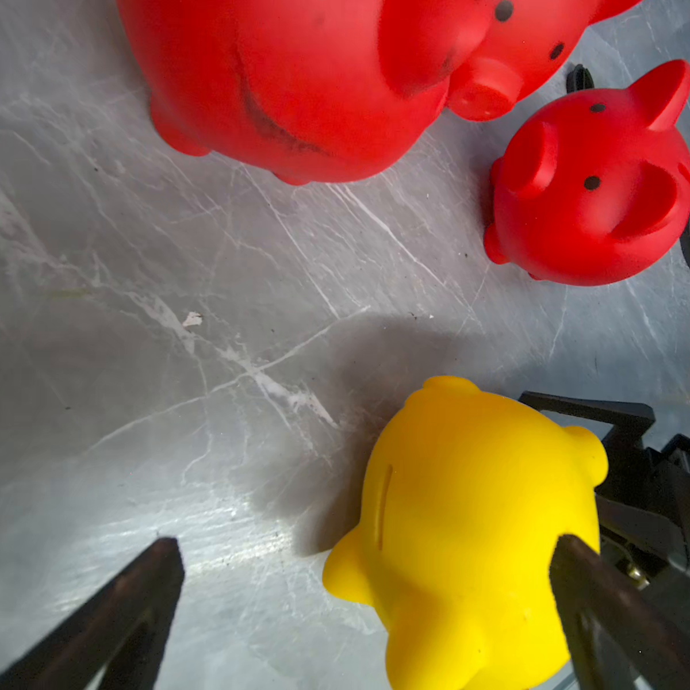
Q: In the gripper's own frame, what is the left/right and up/down move toward the snout at pixel (487, 84)?
A: 5.6 centimeters to the right, then 10.6 centimeters up.
Q: Report the distance the yellow plastic piggy bank at pixel (483, 480) lies ahead of the fingertips along the gripper's heading.
A: 4.6 centimeters.
Q: Compared with the jaws, is the yellow plastic piggy bank at pixel (483, 480) on the left or the right?
A: Right.
